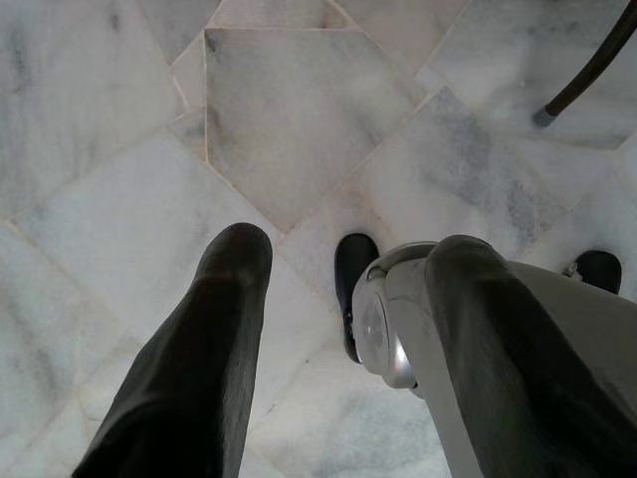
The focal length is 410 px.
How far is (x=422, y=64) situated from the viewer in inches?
23.82

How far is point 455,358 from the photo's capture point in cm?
8.6

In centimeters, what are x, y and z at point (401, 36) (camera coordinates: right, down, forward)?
(12.2, -30.1, 60.4)

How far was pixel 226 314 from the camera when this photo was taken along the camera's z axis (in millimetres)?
68

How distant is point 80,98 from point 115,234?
8.74 inches

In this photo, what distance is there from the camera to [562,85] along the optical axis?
23.50 inches

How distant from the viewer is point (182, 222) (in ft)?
2.070

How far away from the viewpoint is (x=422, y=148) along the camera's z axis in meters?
0.611

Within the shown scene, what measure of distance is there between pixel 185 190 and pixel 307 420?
1.331 feet

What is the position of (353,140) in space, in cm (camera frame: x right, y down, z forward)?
(5.1, -14.6, 61.5)

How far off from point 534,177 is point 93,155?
0.682 m

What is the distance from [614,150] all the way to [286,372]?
596 millimetres

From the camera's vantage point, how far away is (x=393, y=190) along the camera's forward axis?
2.019ft

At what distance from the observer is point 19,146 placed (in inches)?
25.37

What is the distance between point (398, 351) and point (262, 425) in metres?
0.439

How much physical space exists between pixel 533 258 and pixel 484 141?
0.192 meters

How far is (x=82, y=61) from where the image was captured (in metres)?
0.632

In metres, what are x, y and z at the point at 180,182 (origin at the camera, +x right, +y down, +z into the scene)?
(-0.217, -0.085, 0.629)
